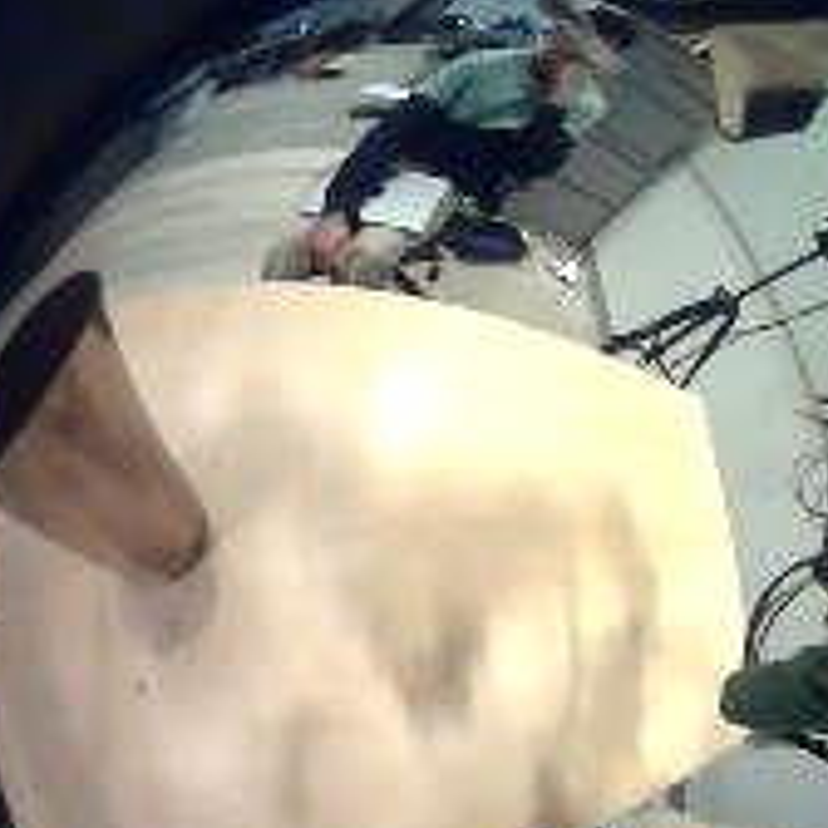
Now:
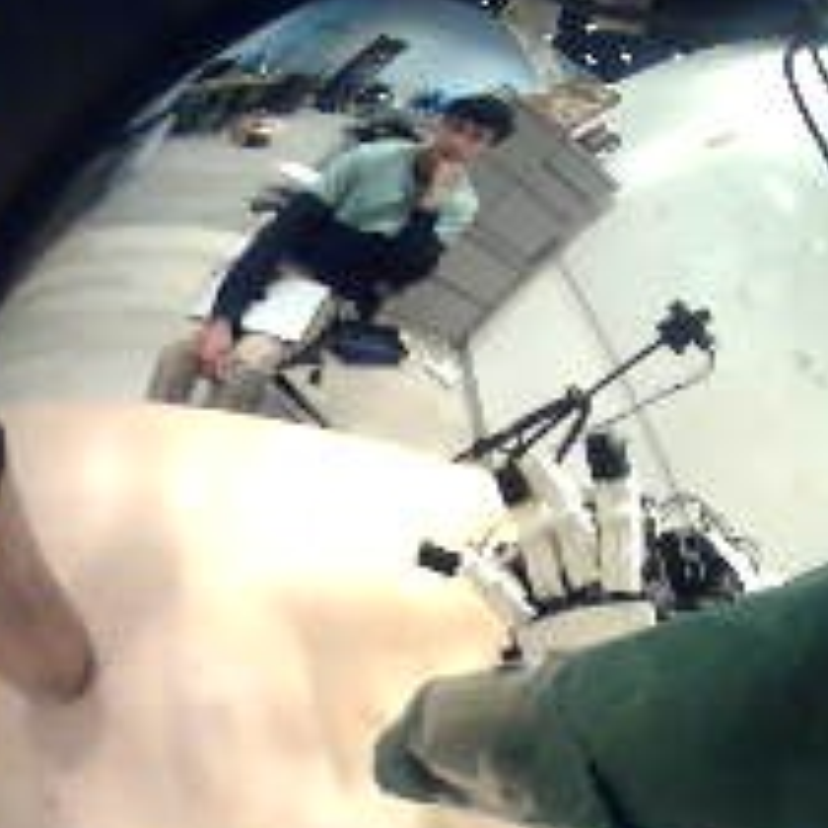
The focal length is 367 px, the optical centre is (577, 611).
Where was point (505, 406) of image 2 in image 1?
[633, 309]
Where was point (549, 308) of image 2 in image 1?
[682, 212]
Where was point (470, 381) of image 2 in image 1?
[595, 283]
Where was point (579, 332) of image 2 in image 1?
[716, 239]
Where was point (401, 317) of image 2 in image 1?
[519, 217]
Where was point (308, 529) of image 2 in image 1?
[450, 405]
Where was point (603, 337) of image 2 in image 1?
[745, 246]
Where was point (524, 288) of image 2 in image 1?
[653, 191]
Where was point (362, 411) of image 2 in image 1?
[483, 308]
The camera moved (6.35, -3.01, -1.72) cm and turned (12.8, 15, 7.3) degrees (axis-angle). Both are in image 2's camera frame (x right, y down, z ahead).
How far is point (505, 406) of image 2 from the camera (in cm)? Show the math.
In image 1: (633, 309)
Lens distortion: too large to triangulate
Estimated depth ≈ 170.7 cm
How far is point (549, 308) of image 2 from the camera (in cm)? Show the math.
In image 1: (682, 212)
Lens distortion: too large to triangulate
Estimated depth ≈ 153.0 cm
